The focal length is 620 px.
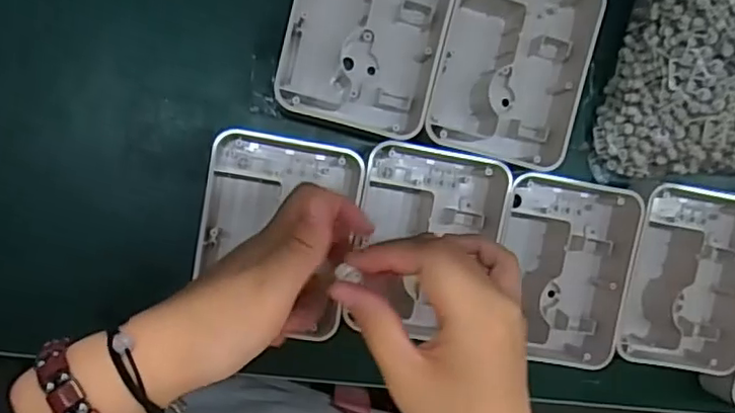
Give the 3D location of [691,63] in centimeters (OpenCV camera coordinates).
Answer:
(20.5, -8.9, 41.6)

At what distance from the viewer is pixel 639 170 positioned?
469mm

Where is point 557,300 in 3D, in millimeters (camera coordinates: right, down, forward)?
(140, 71, 466)

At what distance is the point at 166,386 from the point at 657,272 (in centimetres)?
38.6

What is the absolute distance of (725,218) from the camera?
48.4cm

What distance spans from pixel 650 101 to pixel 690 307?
17.2 cm

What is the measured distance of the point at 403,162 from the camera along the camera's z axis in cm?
44.6

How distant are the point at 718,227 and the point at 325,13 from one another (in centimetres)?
32.8

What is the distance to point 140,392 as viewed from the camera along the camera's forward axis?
0.791 ft

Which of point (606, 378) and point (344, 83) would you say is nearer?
point (344, 83)

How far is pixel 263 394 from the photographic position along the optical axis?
0.42m

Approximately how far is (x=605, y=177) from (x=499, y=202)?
0.10 m

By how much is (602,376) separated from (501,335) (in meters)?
0.28

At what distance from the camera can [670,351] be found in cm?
45.2

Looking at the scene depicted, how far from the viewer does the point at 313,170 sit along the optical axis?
1.434ft

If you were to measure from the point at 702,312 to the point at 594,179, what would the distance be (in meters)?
0.14

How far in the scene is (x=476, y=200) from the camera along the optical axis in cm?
45.9

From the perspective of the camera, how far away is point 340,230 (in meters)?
0.31

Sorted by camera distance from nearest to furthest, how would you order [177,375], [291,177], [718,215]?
1. [177,375]
2. [291,177]
3. [718,215]

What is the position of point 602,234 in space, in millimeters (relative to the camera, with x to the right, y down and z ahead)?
(173, 22, 470)

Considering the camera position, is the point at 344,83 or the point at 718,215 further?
the point at 718,215

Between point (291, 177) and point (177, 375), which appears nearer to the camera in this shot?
point (177, 375)

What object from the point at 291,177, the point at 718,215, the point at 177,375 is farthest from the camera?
the point at 718,215
